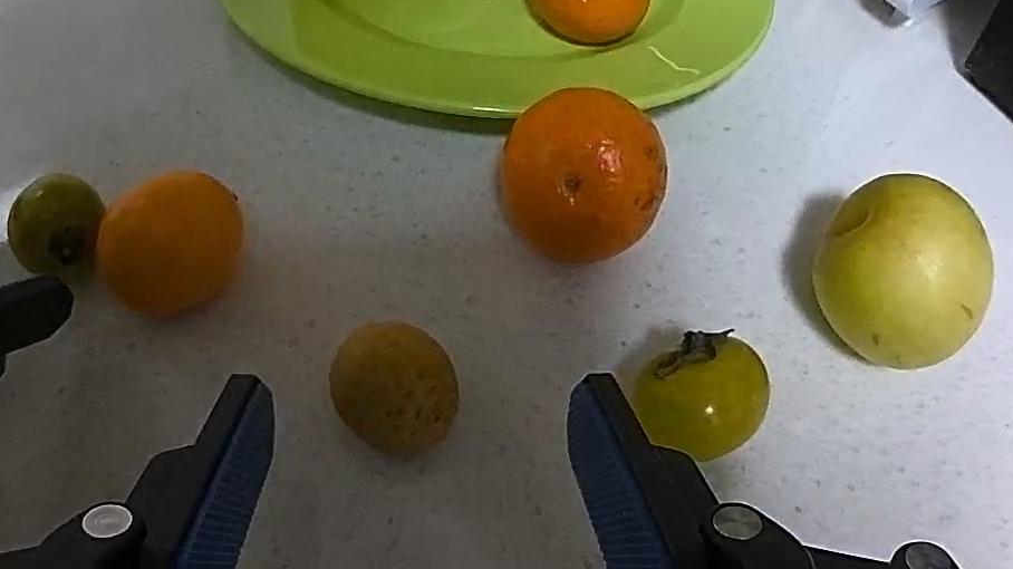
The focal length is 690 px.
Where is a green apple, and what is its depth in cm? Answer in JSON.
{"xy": [903, 263], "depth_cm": 12.9}
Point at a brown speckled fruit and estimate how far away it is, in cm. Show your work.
Location: (395, 389)
Opposite edges: (346, 338), (444, 436)
Size in the image = √((444 − 346)² + (436 − 338)²) = 139 px
Actual size ≈ 2.9 cm
Distance = focal length × actual size ÷ size in the image = 690 × 2.9 ÷ 139 = 14.4 cm
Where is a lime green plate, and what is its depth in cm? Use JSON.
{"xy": [432, 27], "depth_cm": 23.6}
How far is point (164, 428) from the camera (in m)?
0.15
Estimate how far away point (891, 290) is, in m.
0.13
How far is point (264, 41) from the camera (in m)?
0.21
